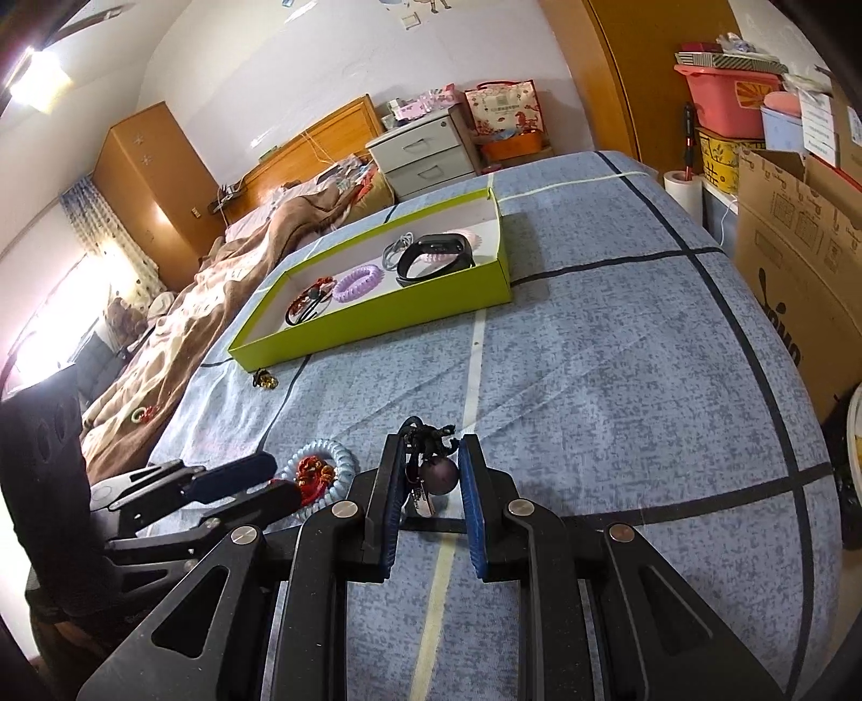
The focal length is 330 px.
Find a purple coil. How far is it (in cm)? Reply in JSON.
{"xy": [360, 281], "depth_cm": 32.9}
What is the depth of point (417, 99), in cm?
130.2
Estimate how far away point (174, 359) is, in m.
0.652
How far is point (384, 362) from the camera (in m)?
0.225
